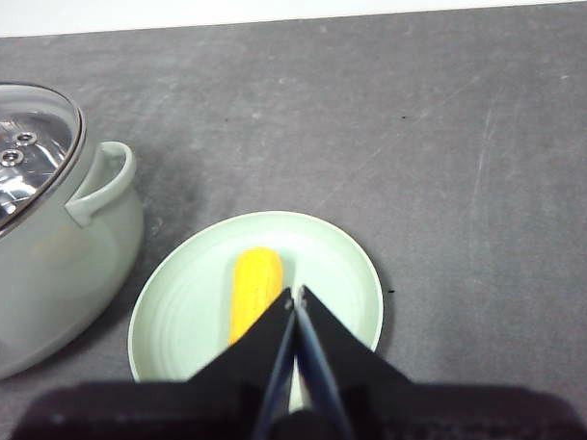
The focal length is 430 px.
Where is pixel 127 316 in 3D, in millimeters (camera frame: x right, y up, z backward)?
(-146, -85, -386)

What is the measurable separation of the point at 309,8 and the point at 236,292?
566 mm

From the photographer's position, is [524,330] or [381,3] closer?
[524,330]

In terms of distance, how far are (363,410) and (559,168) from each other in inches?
17.72

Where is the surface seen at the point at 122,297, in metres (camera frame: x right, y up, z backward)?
(-0.155, -0.071, -0.399)

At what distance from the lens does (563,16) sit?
61.8 centimetres

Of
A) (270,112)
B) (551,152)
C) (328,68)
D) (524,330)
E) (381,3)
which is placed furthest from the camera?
(381,3)

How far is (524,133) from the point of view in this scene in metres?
0.465

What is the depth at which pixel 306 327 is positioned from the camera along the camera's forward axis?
0.340ft

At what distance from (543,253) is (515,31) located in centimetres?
39.5

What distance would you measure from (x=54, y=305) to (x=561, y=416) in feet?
1.108

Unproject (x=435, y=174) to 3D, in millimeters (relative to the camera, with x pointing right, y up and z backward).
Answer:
(146, 47, -446)

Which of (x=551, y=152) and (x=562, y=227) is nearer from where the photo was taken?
(x=562, y=227)

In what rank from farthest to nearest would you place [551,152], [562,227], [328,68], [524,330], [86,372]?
[328,68], [551,152], [562,227], [86,372], [524,330]

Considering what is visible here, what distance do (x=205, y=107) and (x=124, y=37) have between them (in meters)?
0.325

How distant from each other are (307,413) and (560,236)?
37.0 cm

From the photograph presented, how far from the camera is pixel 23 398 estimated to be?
0.348 metres

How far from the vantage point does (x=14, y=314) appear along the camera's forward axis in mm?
298

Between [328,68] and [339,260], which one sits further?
[328,68]

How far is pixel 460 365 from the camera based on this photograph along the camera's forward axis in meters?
0.315

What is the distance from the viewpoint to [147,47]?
2.446 feet

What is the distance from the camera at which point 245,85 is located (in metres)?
0.620

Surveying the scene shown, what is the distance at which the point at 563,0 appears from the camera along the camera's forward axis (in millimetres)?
643
